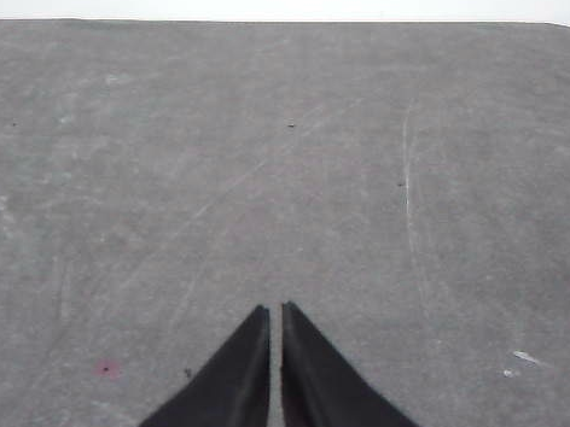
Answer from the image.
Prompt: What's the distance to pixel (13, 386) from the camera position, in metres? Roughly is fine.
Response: 0.24m.

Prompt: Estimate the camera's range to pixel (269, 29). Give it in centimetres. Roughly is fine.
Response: 66cm.

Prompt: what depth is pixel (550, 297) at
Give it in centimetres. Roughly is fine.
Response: 30cm.

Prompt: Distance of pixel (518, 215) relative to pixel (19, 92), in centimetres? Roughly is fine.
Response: 43cm.

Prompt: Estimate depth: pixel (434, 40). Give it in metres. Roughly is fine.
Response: 0.64m.

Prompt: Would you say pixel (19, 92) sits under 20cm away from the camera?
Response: No.

